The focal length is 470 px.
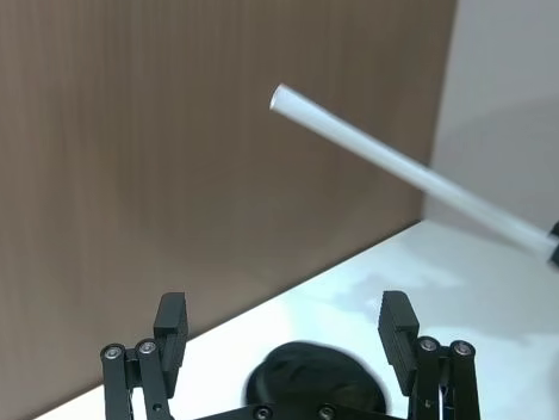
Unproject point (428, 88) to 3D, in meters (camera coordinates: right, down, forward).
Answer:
(0.231, -0.187, 0.731)

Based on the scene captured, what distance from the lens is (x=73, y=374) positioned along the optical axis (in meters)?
0.402

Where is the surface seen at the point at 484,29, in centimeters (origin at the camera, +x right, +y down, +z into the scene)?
(30.7, -27.1, 70.7)

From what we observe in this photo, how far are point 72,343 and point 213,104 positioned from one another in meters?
0.244

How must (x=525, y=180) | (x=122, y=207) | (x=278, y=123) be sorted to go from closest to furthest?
(x=122, y=207), (x=278, y=123), (x=525, y=180)

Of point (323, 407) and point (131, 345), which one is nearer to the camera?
point (323, 407)

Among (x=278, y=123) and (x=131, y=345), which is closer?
(x=131, y=345)

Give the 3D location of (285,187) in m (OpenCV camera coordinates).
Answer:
(0.007, -0.026, 0.546)

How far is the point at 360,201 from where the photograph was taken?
0.681 meters

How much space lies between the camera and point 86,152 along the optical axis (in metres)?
0.354

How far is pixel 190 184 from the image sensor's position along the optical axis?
440 millimetres

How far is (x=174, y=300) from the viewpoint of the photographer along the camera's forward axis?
174mm

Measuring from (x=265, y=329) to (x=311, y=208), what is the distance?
164 mm

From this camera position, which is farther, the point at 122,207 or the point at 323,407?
the point at 122,207

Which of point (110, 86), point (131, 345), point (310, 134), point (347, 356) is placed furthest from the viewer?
point (310, 134)

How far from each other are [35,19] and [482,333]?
1.734 feet

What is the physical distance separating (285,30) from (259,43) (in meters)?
0.038

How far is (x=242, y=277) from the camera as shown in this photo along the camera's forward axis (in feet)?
1.759

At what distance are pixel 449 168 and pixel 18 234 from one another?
0.673 m

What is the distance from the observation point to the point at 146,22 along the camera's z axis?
36.0 cm

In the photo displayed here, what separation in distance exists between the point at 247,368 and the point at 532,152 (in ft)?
1.758

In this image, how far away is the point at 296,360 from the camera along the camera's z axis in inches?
12.04

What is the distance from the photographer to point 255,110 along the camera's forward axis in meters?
0.474
